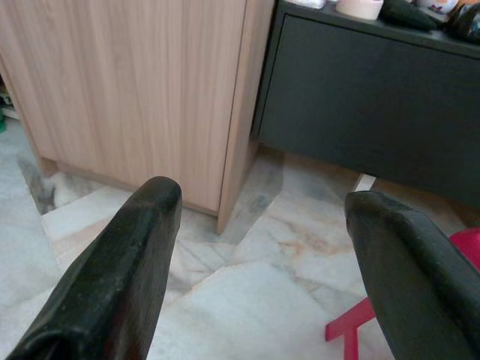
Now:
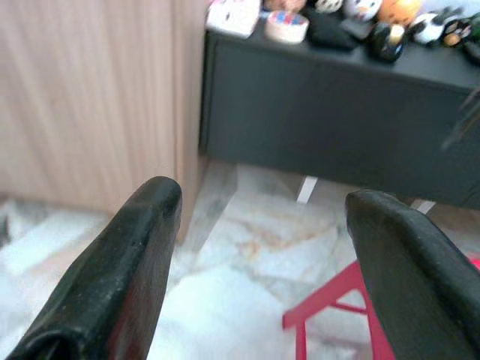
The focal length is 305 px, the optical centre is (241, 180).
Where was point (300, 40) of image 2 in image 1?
[373, 18]
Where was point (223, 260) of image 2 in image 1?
[263, 257]
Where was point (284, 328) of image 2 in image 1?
[327, 339]
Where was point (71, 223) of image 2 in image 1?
[113, 199]
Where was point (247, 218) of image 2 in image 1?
[291, 218]
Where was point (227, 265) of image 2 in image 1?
[267, 263]
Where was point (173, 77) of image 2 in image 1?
[240, 31]
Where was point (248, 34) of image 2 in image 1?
[319, 5]
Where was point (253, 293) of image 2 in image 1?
[293, 296]
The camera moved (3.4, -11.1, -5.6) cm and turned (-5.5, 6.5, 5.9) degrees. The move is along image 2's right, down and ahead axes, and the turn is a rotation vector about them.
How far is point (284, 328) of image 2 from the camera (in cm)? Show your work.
Same point in image 1: (327, 339)
Lens distortion: small
With the camera's turn undone = (327, 339) rotated by (5.5, -6.5, -5.9) degrees = (301, 293)
Shift in y = 293 - 328 = -35 px
Pixels from centre = 293 - 180 = 113 px
Depth = (focal length × move down - pixels from centre × move ahead) / shift = (305 × (-11.1) - 113 × (-5.6)) / (-35) = (-3385.5 - (-632.8)) / (-35) = -2752.7 / (-35) = 78.6 cm
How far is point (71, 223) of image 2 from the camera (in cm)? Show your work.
Same point in image 1: (113, 199)
Lens distortion: small
With the camera's turn undone = (113, 199) rotated by (5.5, -6.5, -5.9) degrees = (72, 186)
Shift in y = 186 - 223 = -37 px
Pixels from centre = 186 - 180 = 6 px
Depth = (focal length × move down - pixels from centre × move ahead) / shift = (305 × (-11.1) - 6 × (-5.6)) / (-37) = (-3385.5 - (-33.6)) / (-37) = -3351.9 / (-37) = 90.6 cm
